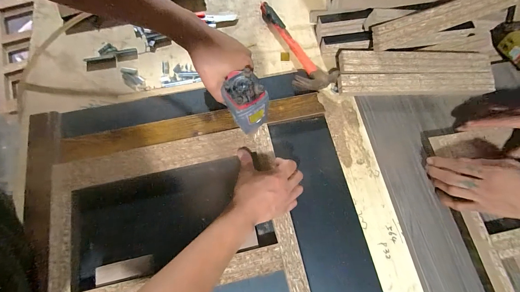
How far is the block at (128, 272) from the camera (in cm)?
36.2
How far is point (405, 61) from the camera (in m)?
0.473
